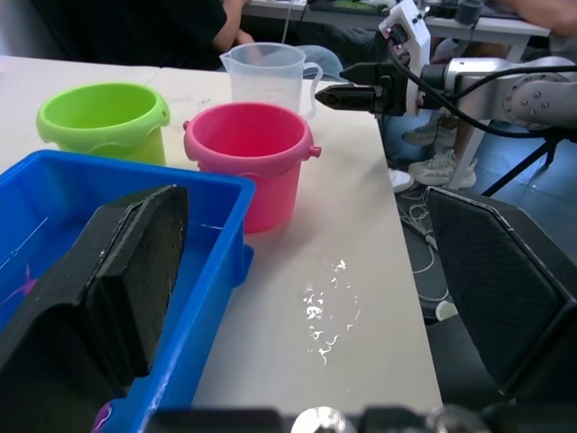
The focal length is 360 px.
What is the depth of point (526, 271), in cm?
6.2
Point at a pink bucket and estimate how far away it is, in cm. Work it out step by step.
Position in the image: (259, 142)
Edges: (220, 105), (295, 201)
Size in pixels = √((295 − 220)² + (201 − 105)²) = 122 px
Physical size ≈ 12.0 cm
Depth = focal length × physical size / size in pixels = 360 × 12.0 / 122 = 35.4 cm
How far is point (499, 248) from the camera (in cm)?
6.8
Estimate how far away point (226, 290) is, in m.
0.27
